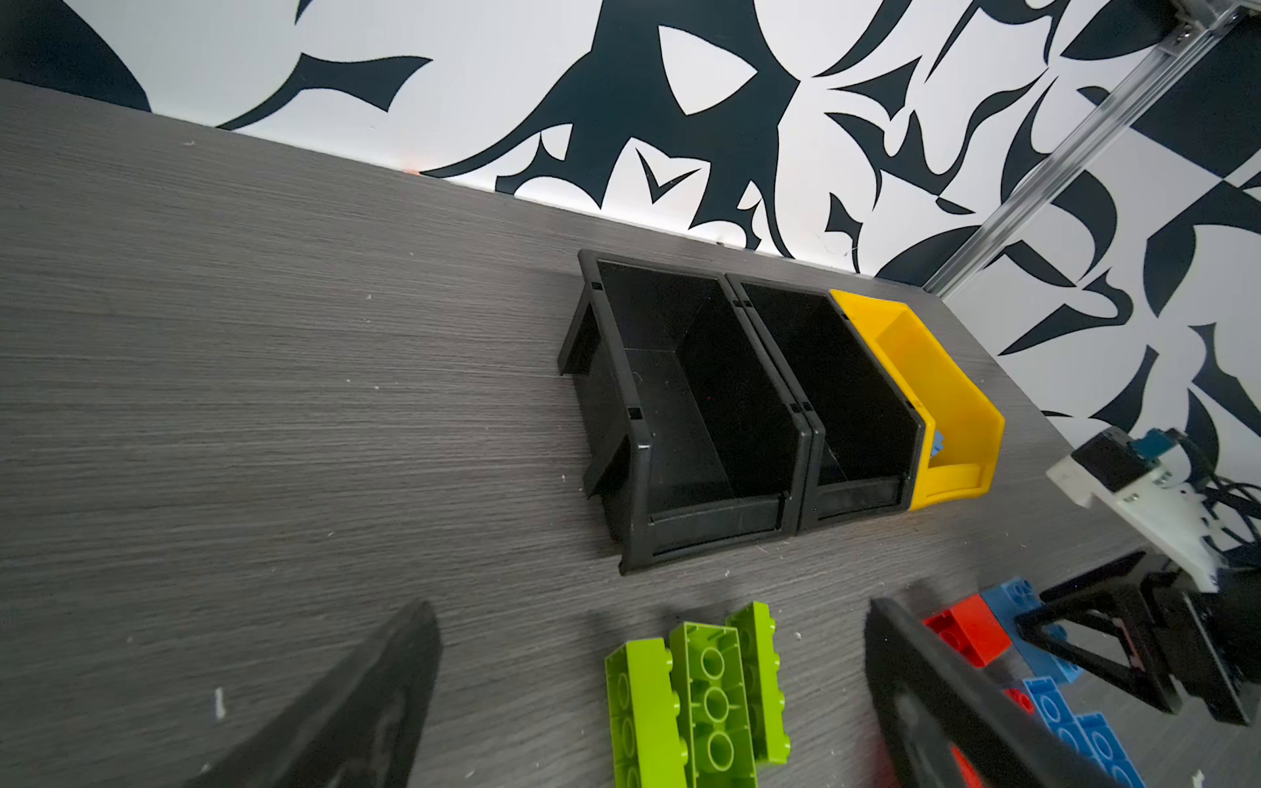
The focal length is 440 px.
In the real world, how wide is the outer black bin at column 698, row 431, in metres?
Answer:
0.131 metres
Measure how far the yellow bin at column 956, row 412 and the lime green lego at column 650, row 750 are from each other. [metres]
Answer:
0.381 metres
